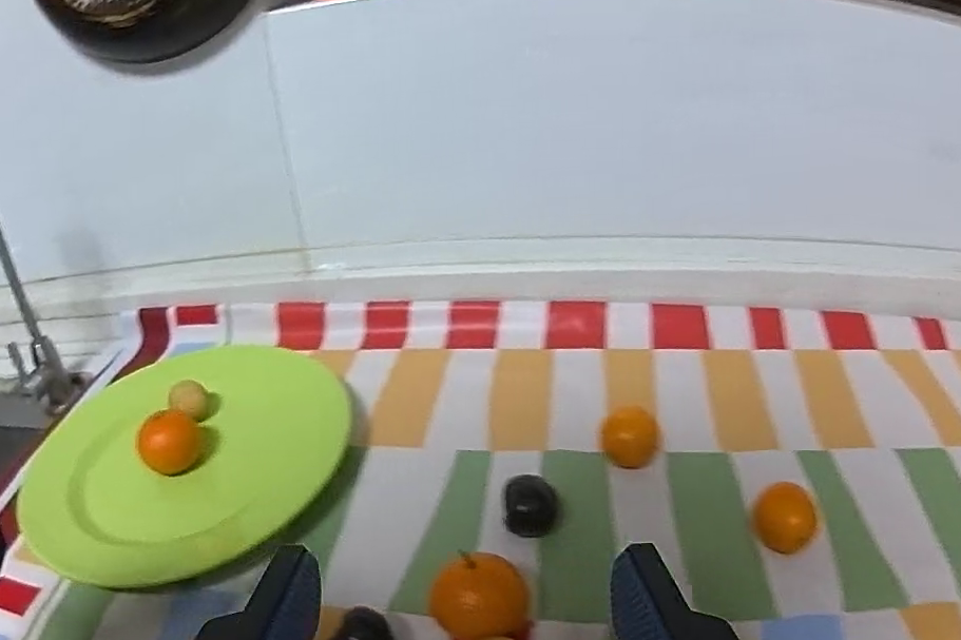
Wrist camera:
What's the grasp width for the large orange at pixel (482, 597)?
4.0 cm
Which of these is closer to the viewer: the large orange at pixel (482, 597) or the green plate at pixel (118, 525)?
the large orange
